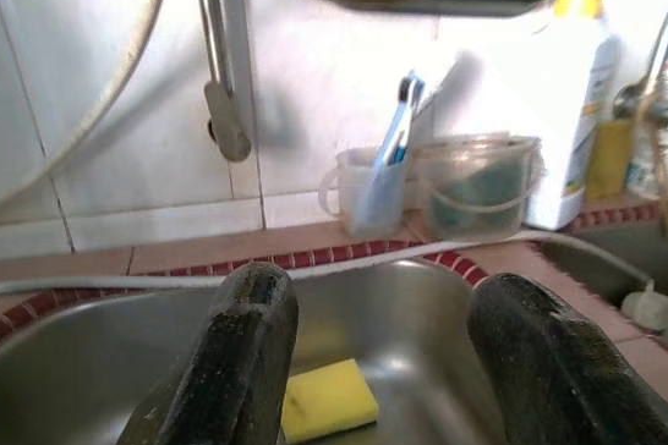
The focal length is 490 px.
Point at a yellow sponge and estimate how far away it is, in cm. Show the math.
Position in the image: (329, 400)
Edge pixels: (316, 370), (334, 432)
Size in pixels = sqrt((334 - 316)**2 + (432 - 370)**2) = 65 px
Real size ~ 6.7 cm
Distance from the camera = focal length * real size / size in pixels = 490 * 6.7 / 65 = 50.5 cm
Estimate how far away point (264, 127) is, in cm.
48.6
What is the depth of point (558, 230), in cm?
54.7
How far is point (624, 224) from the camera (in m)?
0.567
